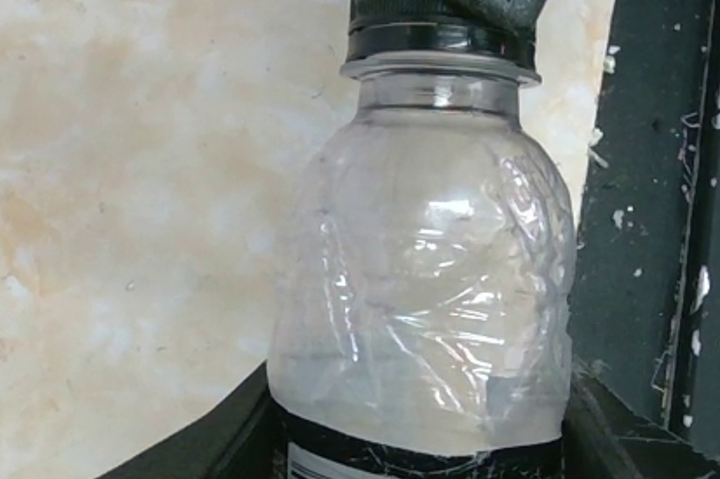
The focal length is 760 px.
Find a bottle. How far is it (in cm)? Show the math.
Position in the image: (419, 357)
Opposite edges: (279, 312), (565, 321)
Size in pixels = √((565 − 279)² + (321 − 312)²) = 286 px
Actual size ≈ 4.2 cm
Distance from the camera = focal length × actual size / size in pixels = 760 × 4.2 / 286 = 11.2 cm
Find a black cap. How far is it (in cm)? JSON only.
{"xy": [403, 13], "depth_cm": 10.9}
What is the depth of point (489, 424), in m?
0.101
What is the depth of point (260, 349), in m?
0.229
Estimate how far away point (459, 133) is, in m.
0.109
